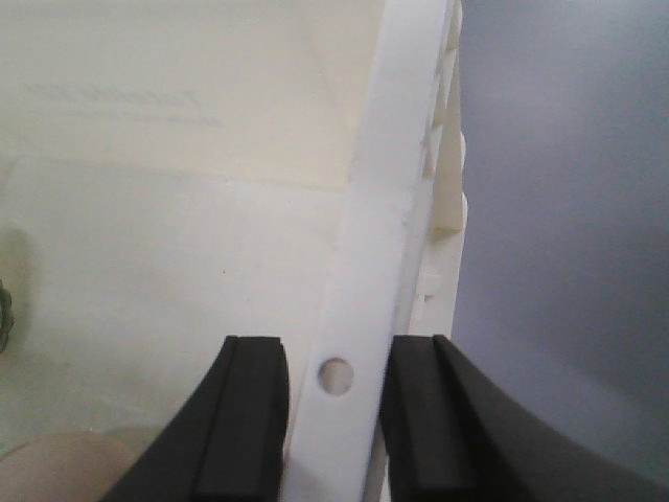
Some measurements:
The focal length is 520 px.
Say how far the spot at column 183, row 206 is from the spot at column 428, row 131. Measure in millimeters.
303 mm or so.

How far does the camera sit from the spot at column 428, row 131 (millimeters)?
Roughly 117 mm.

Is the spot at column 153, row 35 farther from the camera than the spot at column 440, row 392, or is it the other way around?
It's the spot at column 153, row 35.

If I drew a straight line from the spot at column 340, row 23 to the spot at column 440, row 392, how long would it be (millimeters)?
About 146 mm apart.

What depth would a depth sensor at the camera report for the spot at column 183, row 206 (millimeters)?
I'd estimate 389 mm.

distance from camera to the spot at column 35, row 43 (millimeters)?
I'd estimate 270 mm.

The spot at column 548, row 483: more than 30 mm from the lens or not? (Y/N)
Y

